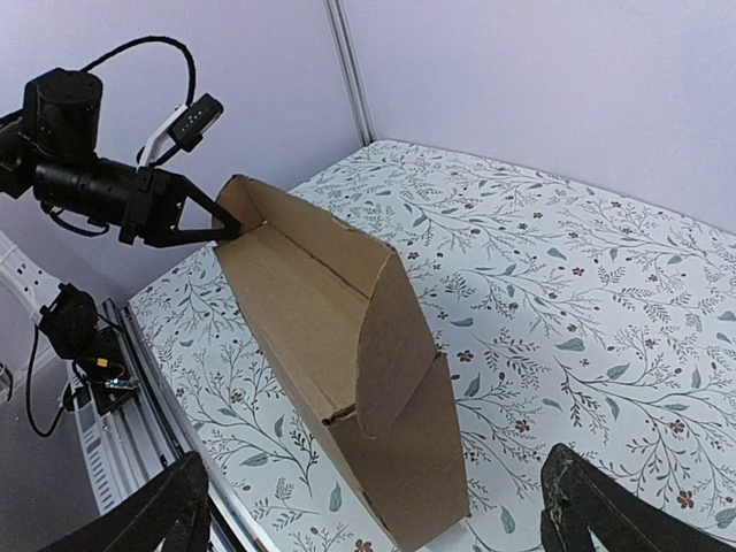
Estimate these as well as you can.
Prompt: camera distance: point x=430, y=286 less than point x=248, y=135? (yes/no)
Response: yes

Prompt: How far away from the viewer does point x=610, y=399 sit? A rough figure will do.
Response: 0.33 metres

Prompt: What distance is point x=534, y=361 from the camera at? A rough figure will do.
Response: 0.39 metres

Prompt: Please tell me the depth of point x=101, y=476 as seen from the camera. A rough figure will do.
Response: 0.37 metres

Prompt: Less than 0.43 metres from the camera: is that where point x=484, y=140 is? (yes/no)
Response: no

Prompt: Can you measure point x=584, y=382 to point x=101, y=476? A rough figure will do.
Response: 0.58 metres

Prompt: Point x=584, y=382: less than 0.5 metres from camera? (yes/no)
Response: yes

